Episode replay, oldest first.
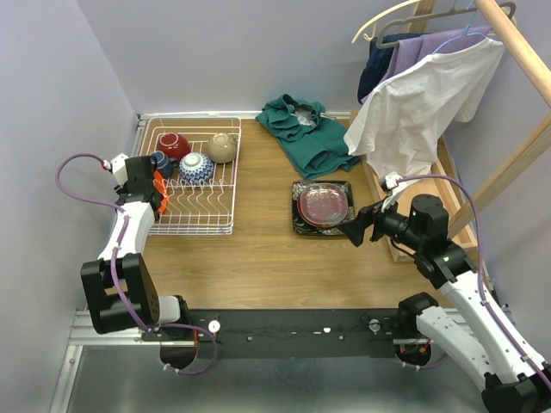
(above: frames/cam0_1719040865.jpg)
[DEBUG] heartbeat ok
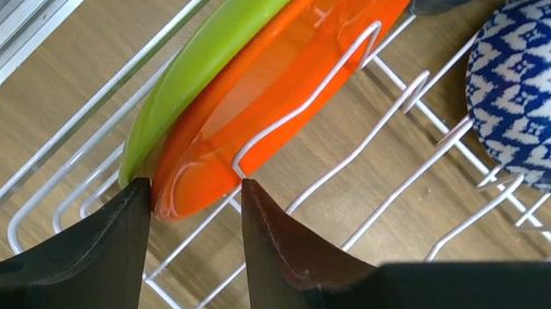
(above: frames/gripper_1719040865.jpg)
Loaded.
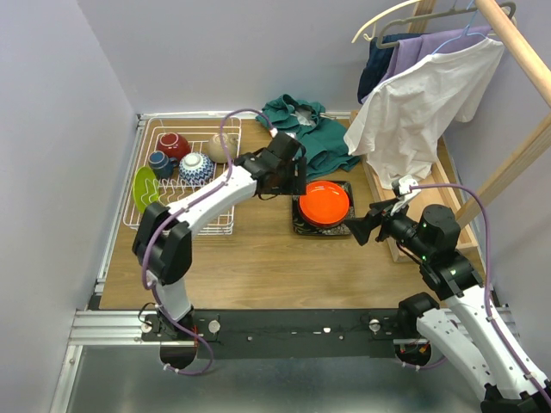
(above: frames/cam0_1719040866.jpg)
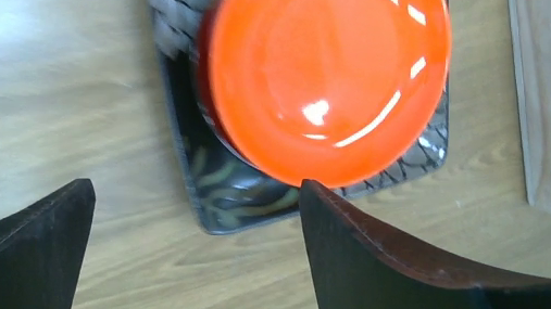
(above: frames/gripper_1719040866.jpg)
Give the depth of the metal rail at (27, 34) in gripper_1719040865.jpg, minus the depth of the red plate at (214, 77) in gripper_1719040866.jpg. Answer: 44 millimeters
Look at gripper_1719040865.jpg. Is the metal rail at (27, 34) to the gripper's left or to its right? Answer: Left
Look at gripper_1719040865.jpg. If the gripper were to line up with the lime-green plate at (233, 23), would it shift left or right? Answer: Right
